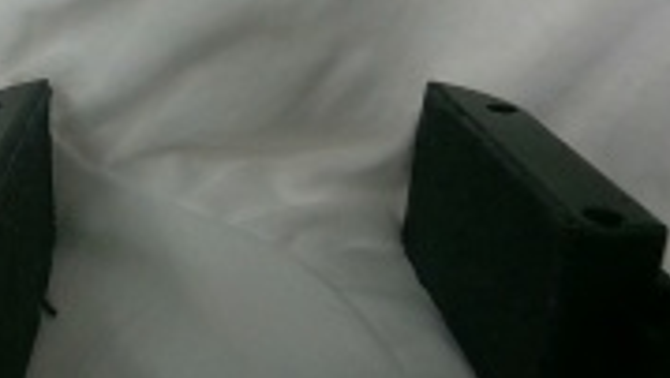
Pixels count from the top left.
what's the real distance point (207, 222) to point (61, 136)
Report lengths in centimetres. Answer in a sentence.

As the crow flies, point (207, 222) to point (61, 136) is 2.7 cm.

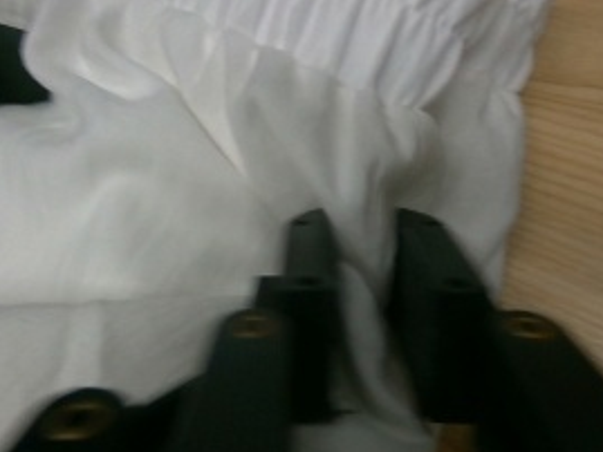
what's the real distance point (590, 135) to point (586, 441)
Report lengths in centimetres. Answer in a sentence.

As the crow flies, point (590, 135) to point (586, 441) is 9.8 cm.

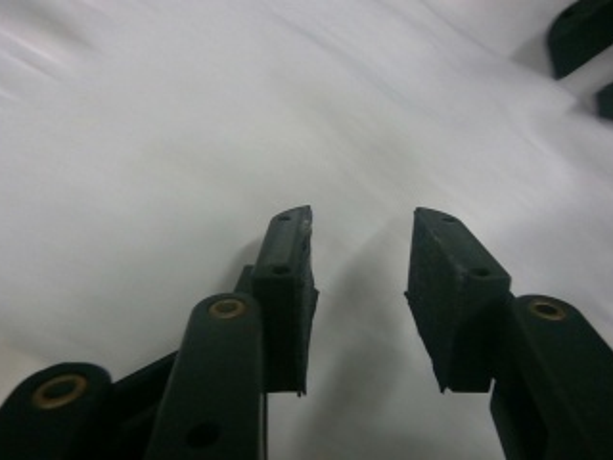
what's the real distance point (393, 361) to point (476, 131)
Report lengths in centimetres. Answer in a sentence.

As the crow flies, point (393, 361) to point (476, 131) is 11.0 cm.

